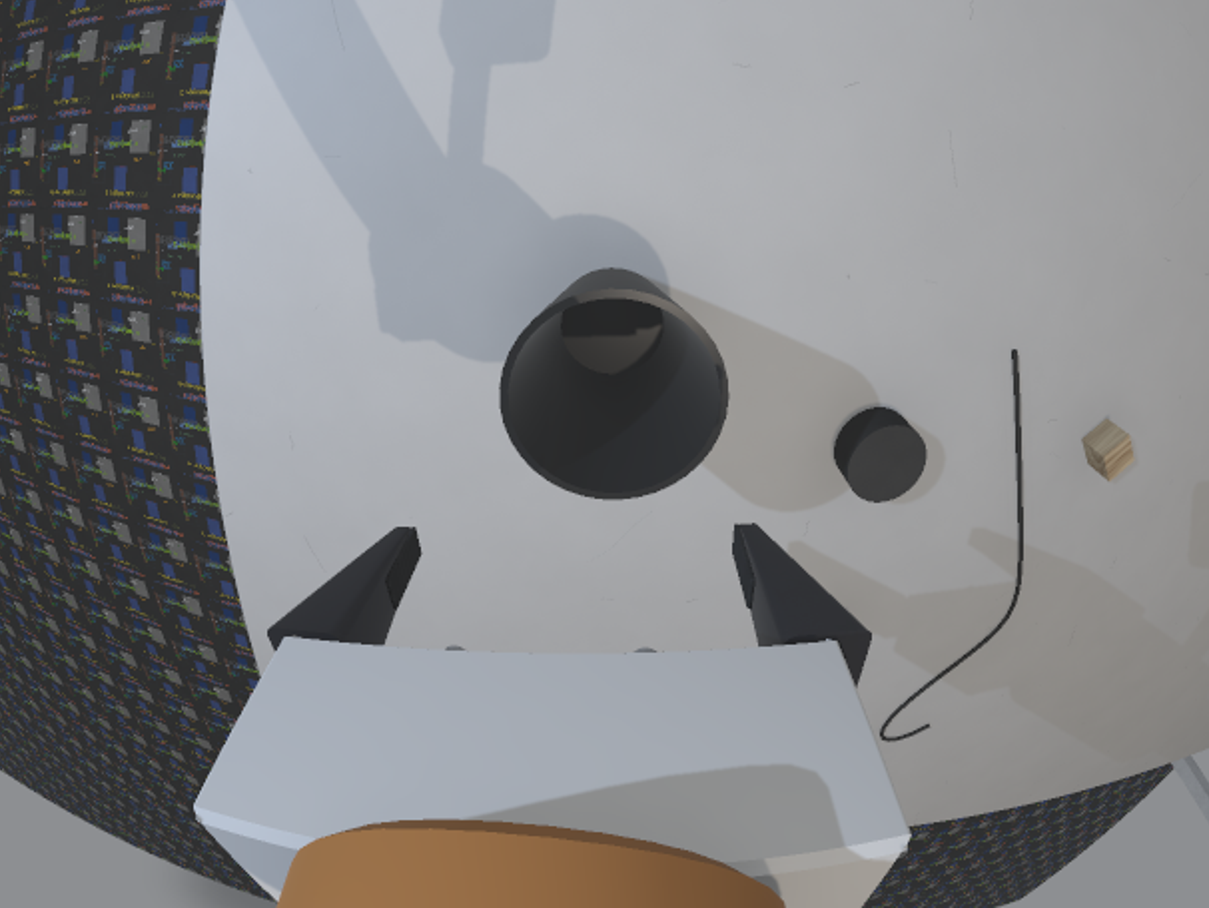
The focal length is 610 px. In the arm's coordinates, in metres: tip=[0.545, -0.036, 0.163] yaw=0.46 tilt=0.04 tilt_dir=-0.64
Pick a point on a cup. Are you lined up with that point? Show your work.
Cup: pixel (613, 390)
Going straight down, the gripper lands at: (587, 356)
Offset right in the picture ≈ 0.012 m
Offset up in the picture ≈ -0.012 m
Picture right, in the arm's axes = (cos(yaw), sin(yaw)) = (cos(0.46), sin(0.46)) = (0.896, 0.444)
Picture up, in the arm's axes = (-sin(yaw), cos(yaw)) = (-0.444, 0.896)
Move = offset right · picture right + offset up · picture up = 0.012 · (0.896, 0.444) + (-0.012) · (-0.444, 0.896) = (0.016, -0.005) m
New position = tip + move = (0.545, -0.036) + (0.016, -0.005) = (0.561, -0.041) m
Length of the move = √(0.016² + (-0.005)²) = 0.017 m
Lined up (within 0.02 m)? 0.017 < 0.02, so yes
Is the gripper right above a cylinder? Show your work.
Cylinder: pixel (880, 454)
Going straight down, the gripper lands at: (587, 356)
Offset right in the picture ≈ 0.147 m
Offset up in the picture ≈ -0.047 m
Picture right, in the arm's axes = (cos(yaw), sin(yaw)) = (cos(0.46), sin(0.46)) = (0.896, 0.444)
Picture up, in the arm's axes = (-sin(yaw), cos(yaw)) = (-0.444, 0.896)
Move = offset right · picture right + offset up · picture up = 0.147 · (0.896, 0.444) + (-0.047) · (-0.444, 0.896) = (0.153, 0.023) m
New position = tip + move = (0.545, -0.036) + (0.153, 0.023) = (0.698, -0.013) m
Length of the move = √(0.153² + 0.023²) = 0.155 m
Lined up (within 0.02 m)? 0.155 ≥ 0.02, so no
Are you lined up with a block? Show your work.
Block: pixel (1108, 450)
Going straight down, the gripper lands at: (587, 356)
Offset right in the picture ≈ 0.320 m
Offset up in the picture ≈ -0.052 m
Picture right, in the arm's axes = (cos(yaw), sin(yaw)) = (cos(0.46), sin(0.46)) = (0.896, 0.444)
Picture up, in the arm's axes = (-sin(yaw), cos(yaw)) = (-0.444, 0.896)
Move = offset right · picture right + offset up · picture up = 0.320 · (0.896, 0.444) + (-0.052) · (-0.444, 0.896) = (0.310, 0.095) m
New position = tip + move = (0.545, -0.036) + (0.310, 0.095) = (0.855, 0.059) m
Length of the move = √(0.310² + 0.095²) = 0.324 m
Lined up (within 0.02 m)? 0.324 ≥ 0.02, so no
